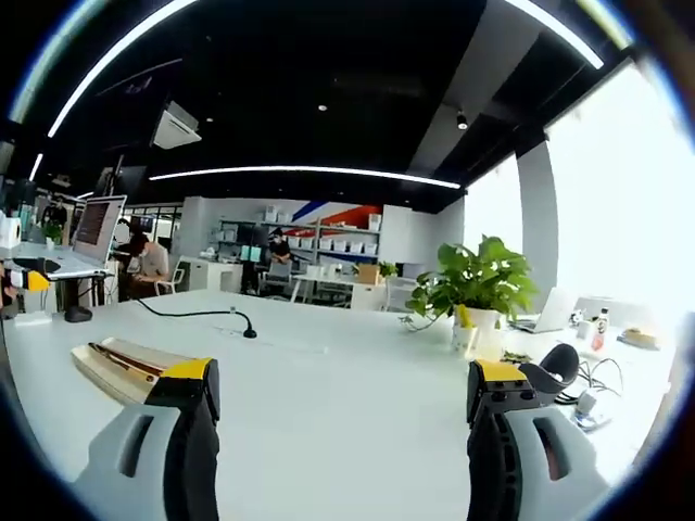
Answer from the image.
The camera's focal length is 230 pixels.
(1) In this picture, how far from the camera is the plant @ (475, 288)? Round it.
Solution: About 61 centimeters.
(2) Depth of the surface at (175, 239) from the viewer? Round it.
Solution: About 475 centimeters.
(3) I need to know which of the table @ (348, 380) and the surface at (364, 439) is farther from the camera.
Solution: The table @ (348, 380).
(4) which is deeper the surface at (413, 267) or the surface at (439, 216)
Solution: The surface at (439, 216).
